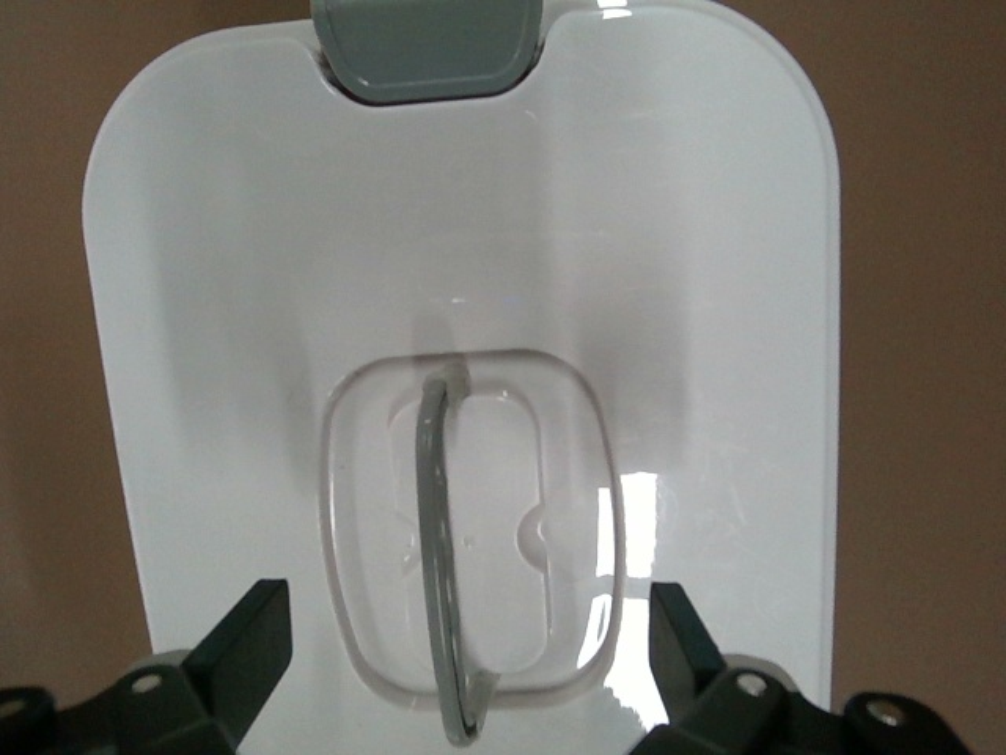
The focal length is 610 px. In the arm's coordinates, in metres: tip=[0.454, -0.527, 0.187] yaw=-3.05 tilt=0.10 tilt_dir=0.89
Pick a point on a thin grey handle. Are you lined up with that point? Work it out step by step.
Thin grey handle: at (437, 537)
Where the gripper would land: (484, 554)
Error right in the picture ≈ -0.012 m
Error up in the picture ≈ 0.011 m
Picture right, in the arm's axes = (cos(yaw), sin(yaw)) = (cos(-3.05), sin(-3.05)) = (-0.996, -0.091)
Picture up, in the arm's axes = (-sin(yaw), cos(yaw)) = (0.091, -0.996)
Move = error right × picture right + error up × picture up = -0.012 × (-0.996, -0.091) + 0.011 × (0.091, -0.996) = (0.013, -0.010) m
New position = tip + move = (0.454, -0.527) + (0.013, -0.010) = (0.467, -0.537) m
Length of the move = √(0.013² + (-0.010)²) = 0.016 m
Lined up (within 0.02 m)? 0.016 < 0.02, so yes
